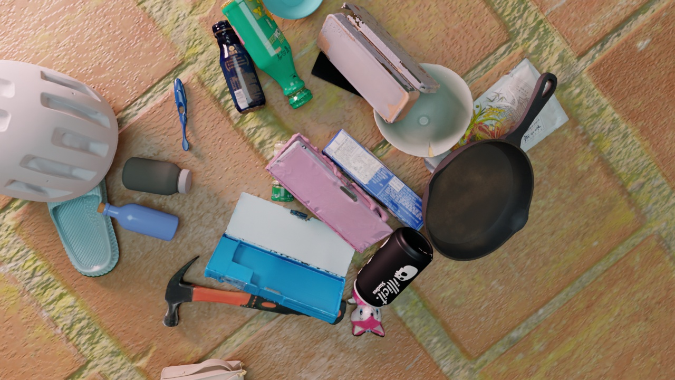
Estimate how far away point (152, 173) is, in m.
0.829
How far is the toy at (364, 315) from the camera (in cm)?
90.4
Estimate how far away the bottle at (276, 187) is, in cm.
87.8
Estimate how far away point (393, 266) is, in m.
0.818
